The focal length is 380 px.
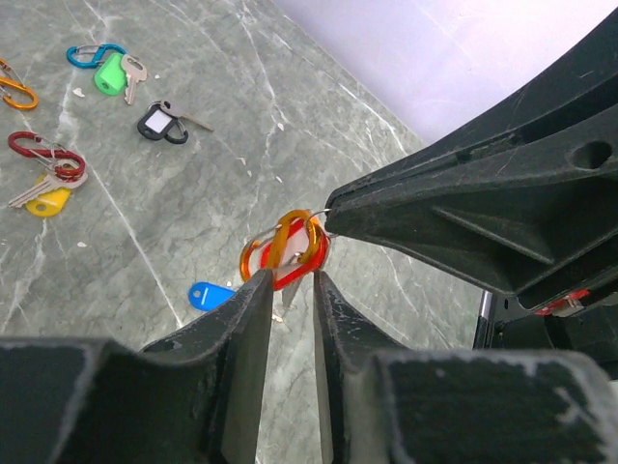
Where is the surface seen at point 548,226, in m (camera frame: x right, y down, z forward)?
(0.085, -0.003, 0.132)

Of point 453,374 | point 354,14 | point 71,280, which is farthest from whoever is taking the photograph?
point 354,14

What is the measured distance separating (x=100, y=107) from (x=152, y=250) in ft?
0.452

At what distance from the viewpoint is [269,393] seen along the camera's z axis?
0.912 ft

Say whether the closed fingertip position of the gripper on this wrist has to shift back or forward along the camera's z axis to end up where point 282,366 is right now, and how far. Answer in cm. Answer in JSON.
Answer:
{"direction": "forward", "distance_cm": 14.4}

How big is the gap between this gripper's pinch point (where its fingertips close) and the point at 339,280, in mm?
215

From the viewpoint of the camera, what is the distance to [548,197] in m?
0.123

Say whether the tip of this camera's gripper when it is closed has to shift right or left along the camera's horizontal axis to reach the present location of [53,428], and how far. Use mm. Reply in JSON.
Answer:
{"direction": "left", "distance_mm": 25}

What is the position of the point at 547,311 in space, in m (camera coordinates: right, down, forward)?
(0.092, 0.030, 0.144)

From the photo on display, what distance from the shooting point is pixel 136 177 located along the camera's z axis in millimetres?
306

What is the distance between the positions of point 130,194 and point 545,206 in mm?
278

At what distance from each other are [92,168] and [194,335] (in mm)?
260

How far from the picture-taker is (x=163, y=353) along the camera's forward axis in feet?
0.234

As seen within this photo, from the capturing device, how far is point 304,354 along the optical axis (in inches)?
12.11

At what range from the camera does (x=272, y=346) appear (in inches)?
11.70

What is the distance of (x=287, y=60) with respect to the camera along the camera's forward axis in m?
0.490

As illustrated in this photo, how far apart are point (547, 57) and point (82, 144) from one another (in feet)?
1.798

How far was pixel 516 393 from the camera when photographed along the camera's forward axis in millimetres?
32

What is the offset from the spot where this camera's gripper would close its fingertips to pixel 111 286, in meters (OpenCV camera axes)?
(-0.136, 0.017, 0.109)

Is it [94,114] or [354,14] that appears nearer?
[94,114]

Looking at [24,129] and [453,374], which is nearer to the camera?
[453,374]

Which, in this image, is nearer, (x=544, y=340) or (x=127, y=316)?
(x=127, y=316)

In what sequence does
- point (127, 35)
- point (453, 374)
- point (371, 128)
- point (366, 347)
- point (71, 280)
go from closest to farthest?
point (453, 374) < point (366, 347) < point (71, 280) < point (127, 35) < point (371, 128)

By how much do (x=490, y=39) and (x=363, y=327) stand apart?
0.549 meters

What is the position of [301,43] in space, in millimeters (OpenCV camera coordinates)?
(-9, -269, 529)

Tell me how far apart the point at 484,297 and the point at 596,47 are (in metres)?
0.402

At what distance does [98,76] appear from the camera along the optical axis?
12.63 inches
